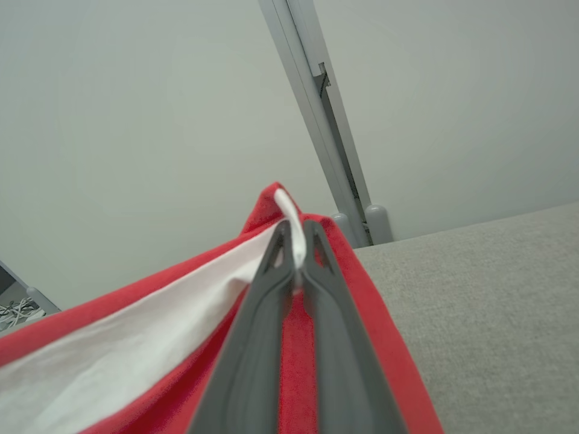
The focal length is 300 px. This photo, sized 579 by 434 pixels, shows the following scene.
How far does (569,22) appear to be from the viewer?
0.354 meters

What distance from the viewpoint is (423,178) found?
1.676 ft

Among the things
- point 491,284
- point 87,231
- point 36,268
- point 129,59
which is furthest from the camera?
point 36,268

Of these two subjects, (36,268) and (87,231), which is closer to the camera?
(87,231)

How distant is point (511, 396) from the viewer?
0.143m

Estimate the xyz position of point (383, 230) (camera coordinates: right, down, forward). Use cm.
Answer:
(18.3, 2.6, 56.8)

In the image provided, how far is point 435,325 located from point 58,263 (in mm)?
956

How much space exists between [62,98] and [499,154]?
0.780 meters

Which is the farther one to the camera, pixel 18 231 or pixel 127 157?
pixel 18 231

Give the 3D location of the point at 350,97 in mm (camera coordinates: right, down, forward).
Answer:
(97, -192, 467)

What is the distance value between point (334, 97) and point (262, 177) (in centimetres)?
19.7

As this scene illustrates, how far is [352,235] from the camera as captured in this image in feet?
1.984

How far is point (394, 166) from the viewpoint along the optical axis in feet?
1.678

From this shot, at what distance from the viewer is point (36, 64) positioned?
52.6 centimetres

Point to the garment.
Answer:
(98, 349)

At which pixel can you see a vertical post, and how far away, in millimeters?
(327, 132), 512 millimeters

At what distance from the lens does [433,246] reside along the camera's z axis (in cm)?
27.1

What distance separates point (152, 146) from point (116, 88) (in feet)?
0.372

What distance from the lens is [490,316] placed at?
7.27 inches
